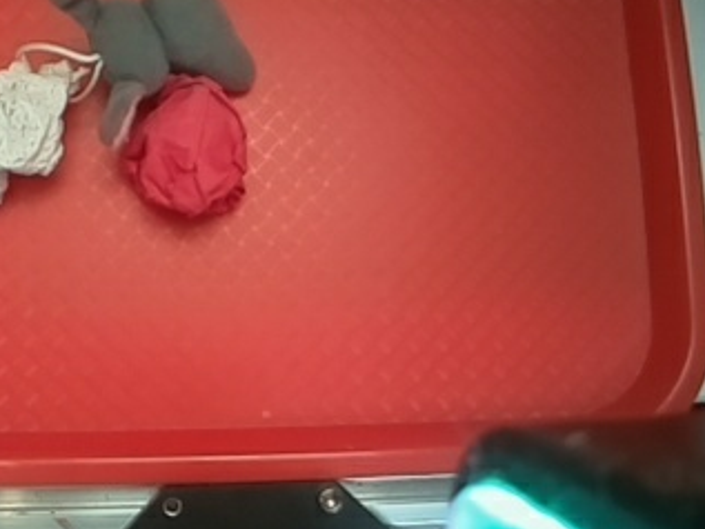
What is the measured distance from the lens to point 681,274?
1.050 ft

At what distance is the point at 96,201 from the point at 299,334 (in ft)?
0.31

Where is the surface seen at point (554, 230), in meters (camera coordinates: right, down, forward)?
(0.082, -0.014, 0.320)

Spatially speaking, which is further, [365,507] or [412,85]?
[412,85]

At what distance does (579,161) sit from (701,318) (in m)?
0.08

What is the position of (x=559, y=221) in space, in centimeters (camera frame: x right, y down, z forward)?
(8.4, -1.8, 32.1)

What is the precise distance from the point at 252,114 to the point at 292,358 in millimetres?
99

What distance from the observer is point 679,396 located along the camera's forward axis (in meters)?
0.31

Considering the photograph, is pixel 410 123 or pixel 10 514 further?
pixel 410 123

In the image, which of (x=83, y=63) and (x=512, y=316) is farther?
(x=512, y=316)

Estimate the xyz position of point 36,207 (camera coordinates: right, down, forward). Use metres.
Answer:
(-0.122, -0.023, 0.272)

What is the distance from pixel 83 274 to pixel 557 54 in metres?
0.22

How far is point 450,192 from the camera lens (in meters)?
0.31

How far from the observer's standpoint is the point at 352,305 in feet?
0.97

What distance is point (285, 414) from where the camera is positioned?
287 millimetres

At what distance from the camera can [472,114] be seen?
0.32 metres

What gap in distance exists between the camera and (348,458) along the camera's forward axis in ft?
0.90

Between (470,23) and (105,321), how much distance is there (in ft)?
0.64

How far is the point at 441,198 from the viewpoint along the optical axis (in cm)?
31.0

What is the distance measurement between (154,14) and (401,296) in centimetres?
14.4

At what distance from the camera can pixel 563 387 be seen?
0.31 meters
